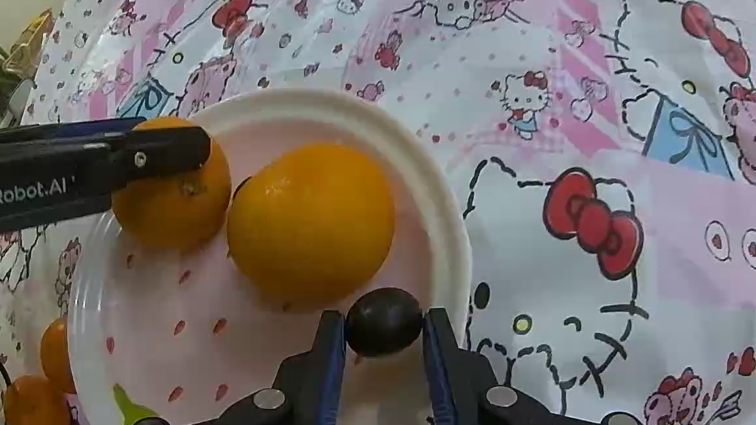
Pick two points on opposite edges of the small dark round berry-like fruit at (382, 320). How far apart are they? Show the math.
Physical size ≈ 2.0 cm
Edge pixels: (376, 289), (390, 355)
Size in the image = √((390 − 376)² + (355 − 289)²) = 67 px
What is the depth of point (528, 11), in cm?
19.8
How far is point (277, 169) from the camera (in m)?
0.142
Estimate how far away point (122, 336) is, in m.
0.169
